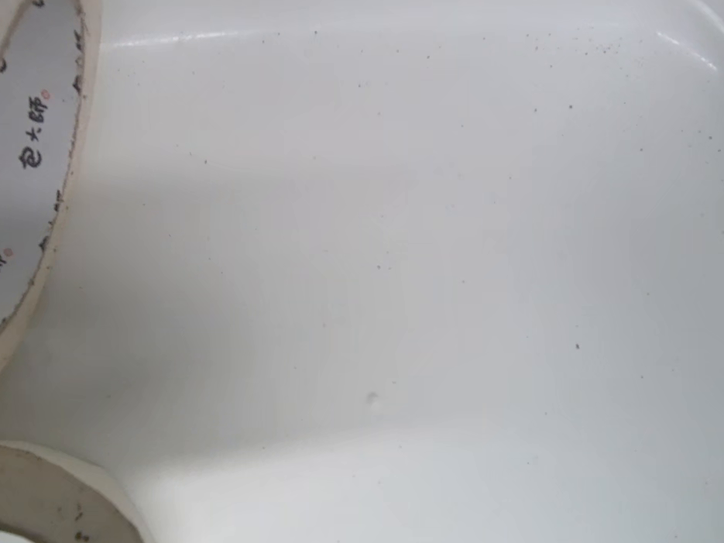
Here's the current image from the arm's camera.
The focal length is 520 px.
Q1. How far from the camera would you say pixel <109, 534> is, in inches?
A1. 4.8

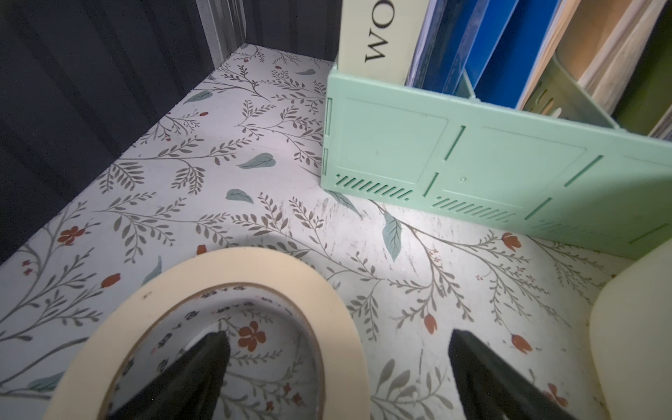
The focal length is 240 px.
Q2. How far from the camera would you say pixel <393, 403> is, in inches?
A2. 4.8

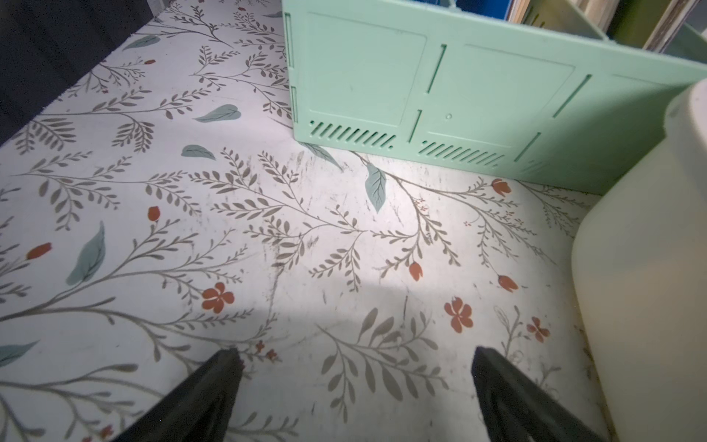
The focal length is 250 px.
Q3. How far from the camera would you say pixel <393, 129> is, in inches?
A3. 6.6

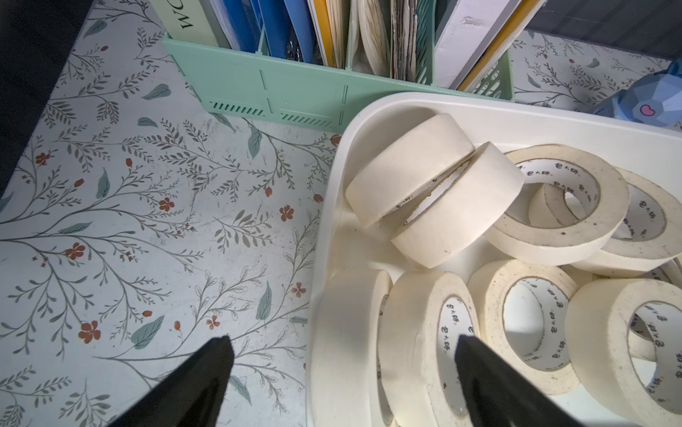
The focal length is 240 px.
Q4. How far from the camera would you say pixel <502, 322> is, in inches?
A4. 8.9

